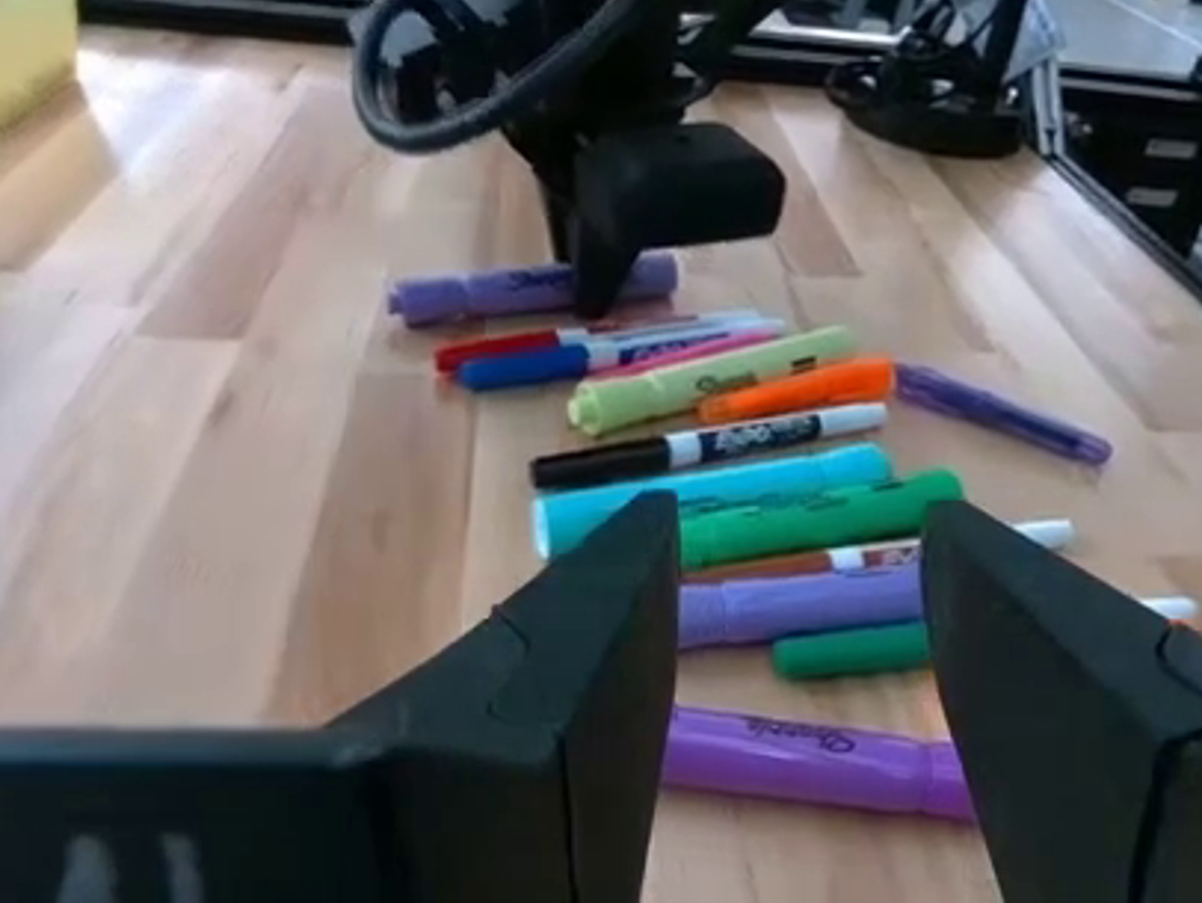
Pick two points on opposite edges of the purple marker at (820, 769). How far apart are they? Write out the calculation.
True size ≈ 1.8 cm
Opposite edges: (816, 801), (826, 725)
Apparent size = √((826 − 816)² + (801 − 725)²) = 77 px
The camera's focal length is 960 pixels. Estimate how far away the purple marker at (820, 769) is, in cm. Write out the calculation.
Distance = focal length × true size / apparent size = 960 × 1.8 / 77 = 22.4 cm
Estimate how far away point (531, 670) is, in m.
0.065
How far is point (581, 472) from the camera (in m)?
0.319
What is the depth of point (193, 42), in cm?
64.1
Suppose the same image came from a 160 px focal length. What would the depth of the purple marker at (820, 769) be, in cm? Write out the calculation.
Distance = focal length × true size / apparent size = 160 × 1.8 / 77 = 3.7 cm
